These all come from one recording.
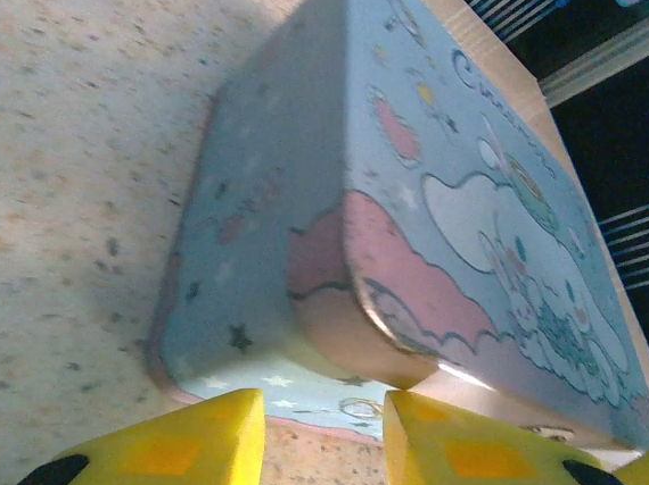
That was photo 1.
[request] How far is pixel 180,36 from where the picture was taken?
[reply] 171 mm.
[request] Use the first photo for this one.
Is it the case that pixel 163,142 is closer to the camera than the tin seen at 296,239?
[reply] No.
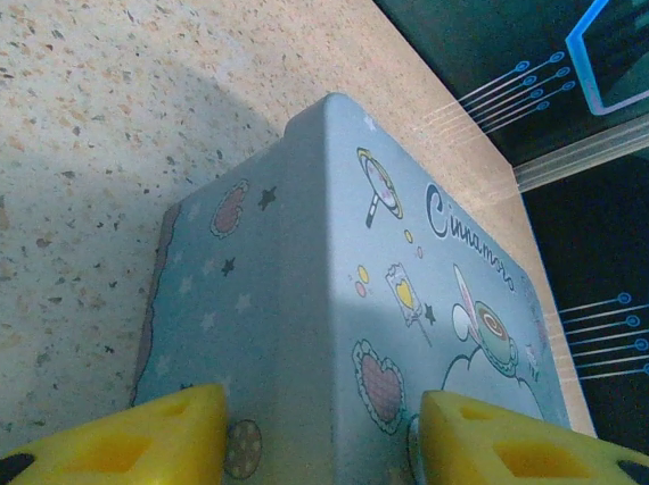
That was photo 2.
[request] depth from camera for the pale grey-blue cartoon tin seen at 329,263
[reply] 90 mm.
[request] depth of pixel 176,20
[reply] 193 mm.
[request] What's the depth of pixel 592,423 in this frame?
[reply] 691 mm.
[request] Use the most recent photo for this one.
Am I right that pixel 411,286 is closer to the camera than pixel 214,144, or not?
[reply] Yes.
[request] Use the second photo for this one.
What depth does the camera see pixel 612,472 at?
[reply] 61 mm.
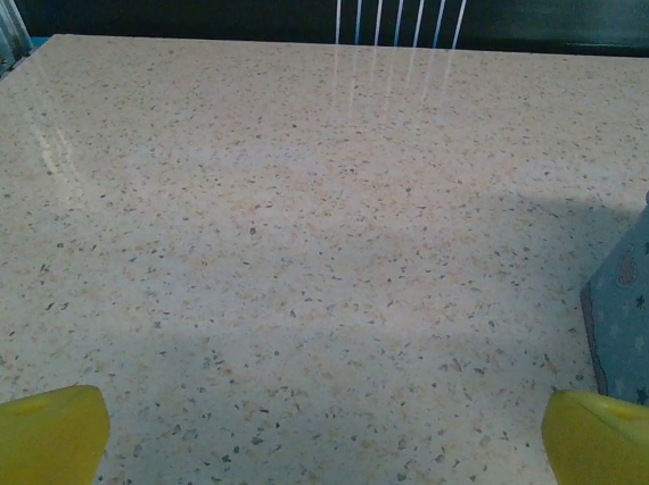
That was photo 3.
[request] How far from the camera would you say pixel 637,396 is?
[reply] 154 mm.
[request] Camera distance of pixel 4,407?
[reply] 79 mm.
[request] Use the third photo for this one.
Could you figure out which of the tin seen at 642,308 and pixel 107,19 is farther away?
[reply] Pixel 107,19.
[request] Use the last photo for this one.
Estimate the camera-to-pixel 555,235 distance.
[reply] 243 mm.
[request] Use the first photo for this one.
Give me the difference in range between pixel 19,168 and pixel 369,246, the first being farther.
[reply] 34 mm.
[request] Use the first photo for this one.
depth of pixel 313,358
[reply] 81 mm.
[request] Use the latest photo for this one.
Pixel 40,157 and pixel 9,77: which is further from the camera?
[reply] Pixel 9,77.
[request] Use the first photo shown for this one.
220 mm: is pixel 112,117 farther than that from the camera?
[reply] No.
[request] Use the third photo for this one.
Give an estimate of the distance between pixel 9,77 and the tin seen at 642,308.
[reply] 452 mm.
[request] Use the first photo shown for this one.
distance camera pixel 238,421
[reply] 74 mm.
